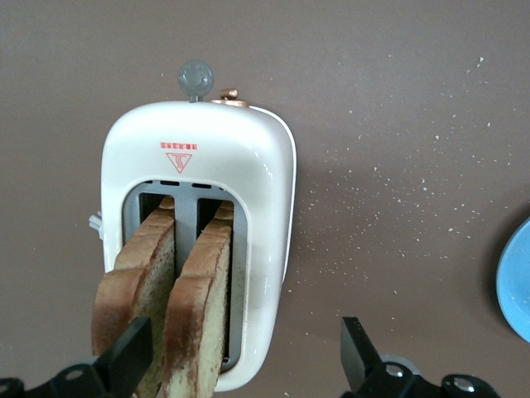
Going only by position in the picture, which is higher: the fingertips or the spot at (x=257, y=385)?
The fingertips are higher in the picture.
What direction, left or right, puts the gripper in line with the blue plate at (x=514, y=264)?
Right, no doubt.
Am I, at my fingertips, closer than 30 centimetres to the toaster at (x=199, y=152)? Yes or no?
Yes.
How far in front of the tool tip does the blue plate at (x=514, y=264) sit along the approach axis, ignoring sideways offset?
Around 0.182 metres to go.
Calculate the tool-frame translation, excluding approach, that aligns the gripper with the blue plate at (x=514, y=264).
Move the gripper 0.280 metres to the right and 0.022 metres down.
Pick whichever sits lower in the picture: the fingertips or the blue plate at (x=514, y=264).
The fingertips are lower in the picture.
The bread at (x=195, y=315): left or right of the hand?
Left!
